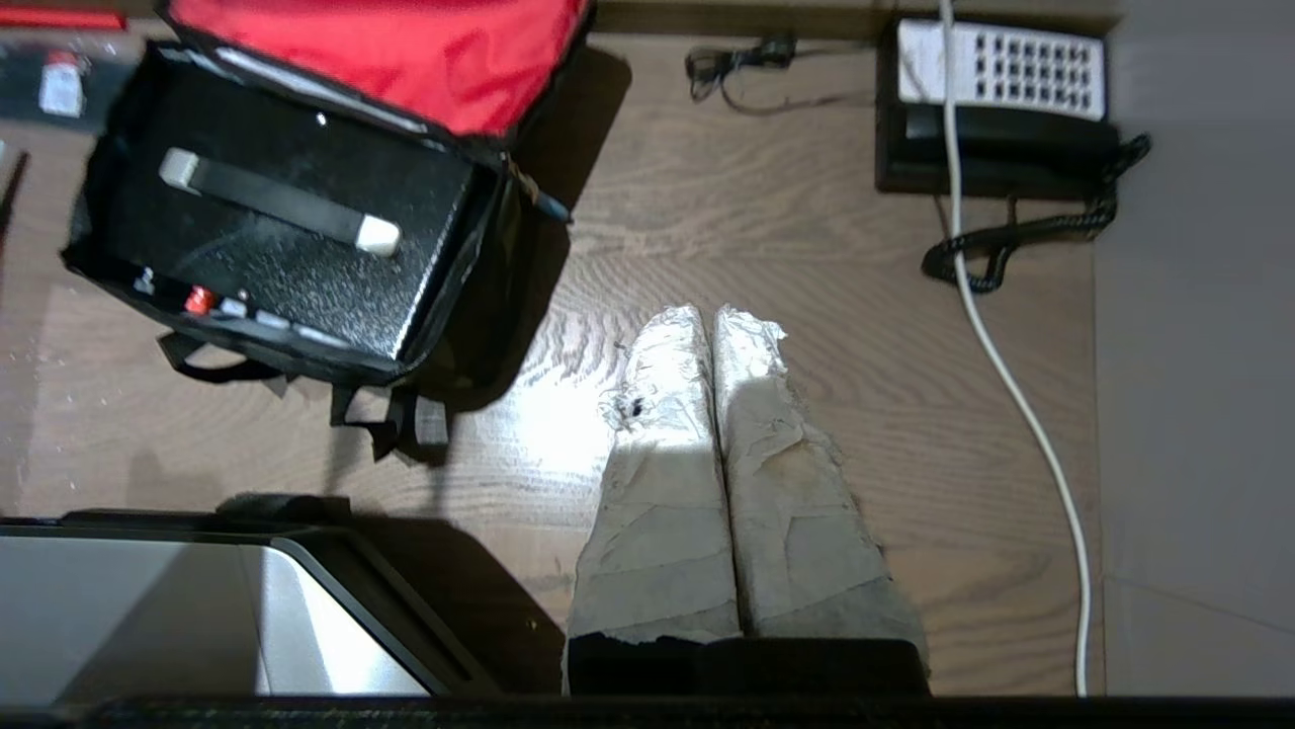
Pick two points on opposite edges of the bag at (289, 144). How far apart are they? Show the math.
Real size ≈ 32.5 cm
Endpoints: (132, 76), (514, 242)
Size in the image = √((514 - 132)² + (242 - 76)²) = 417 px
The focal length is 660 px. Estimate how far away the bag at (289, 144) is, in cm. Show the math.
Distance = focal length × real size / size in the image = 660 × 32.5 / 417 = 51.4 cm
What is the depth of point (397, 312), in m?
0.486
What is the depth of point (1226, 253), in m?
0.481
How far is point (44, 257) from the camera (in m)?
0.662
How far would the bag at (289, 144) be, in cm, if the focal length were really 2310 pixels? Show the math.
Distance = focal length × real size / size in the image = 2310 × 32.5 / 417 = 180.0 cm
